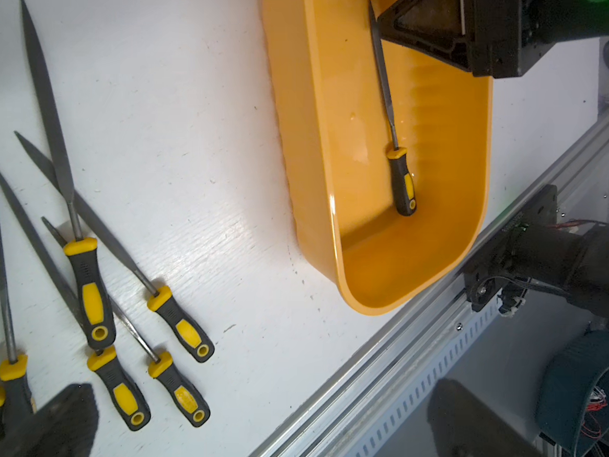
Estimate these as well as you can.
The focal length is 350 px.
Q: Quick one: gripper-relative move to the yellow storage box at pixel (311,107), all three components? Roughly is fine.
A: right by 1 inch, up by 2 inches, forward by 5 inches
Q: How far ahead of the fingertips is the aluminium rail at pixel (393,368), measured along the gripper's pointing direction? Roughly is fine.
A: 8 inches
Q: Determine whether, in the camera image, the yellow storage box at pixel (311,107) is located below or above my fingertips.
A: above
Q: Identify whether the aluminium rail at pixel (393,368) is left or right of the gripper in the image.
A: right
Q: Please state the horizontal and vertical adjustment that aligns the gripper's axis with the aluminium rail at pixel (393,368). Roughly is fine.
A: right by 6 inches, down by 10 inches
